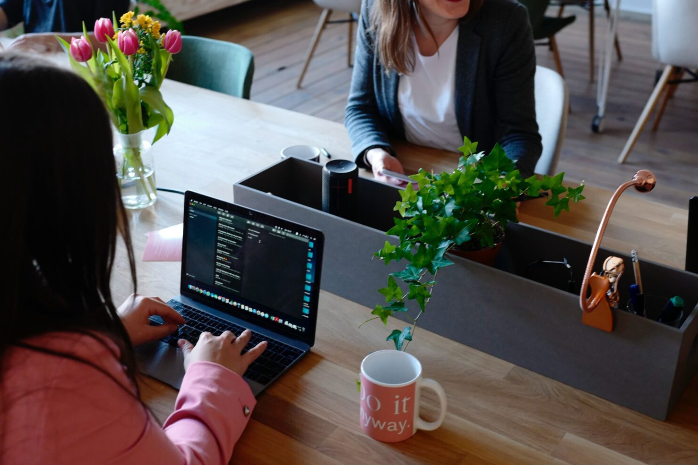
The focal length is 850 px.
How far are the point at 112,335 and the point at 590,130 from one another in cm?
369

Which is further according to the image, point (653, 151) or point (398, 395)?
point (653, 151)

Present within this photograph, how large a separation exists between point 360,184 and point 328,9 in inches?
130

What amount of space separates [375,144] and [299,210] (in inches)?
20.2

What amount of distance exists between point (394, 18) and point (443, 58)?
0.16m

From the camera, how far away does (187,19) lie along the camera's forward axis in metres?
5.40

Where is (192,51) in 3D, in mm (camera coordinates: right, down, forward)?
(-485, -561, 2610)

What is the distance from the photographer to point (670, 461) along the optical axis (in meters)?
1.15

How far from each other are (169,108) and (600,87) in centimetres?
298

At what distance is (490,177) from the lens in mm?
1326

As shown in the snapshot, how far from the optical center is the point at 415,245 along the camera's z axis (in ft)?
4.28

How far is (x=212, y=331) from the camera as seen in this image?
1360mm

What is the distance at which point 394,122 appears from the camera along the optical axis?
219 centimetres

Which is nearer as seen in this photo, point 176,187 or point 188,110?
point 176,187

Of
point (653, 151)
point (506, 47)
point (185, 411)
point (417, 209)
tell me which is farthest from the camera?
point (653, 151)

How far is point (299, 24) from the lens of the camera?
5.91 m

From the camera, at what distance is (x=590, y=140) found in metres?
4.16

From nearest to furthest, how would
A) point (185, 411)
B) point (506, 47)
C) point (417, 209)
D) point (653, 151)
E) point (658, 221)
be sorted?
point (185, 411), point (417, 209), point (658, 221), point (506, 47), point (653, 151)

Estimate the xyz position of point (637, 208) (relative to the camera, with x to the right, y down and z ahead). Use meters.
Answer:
(0.59, -0.05, 1.78)

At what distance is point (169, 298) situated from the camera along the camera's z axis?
1.47 meters

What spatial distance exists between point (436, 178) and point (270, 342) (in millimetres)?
372

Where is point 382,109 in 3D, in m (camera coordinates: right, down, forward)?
(0.08, -0.32, 2.19)

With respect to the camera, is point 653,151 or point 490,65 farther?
point 653,151
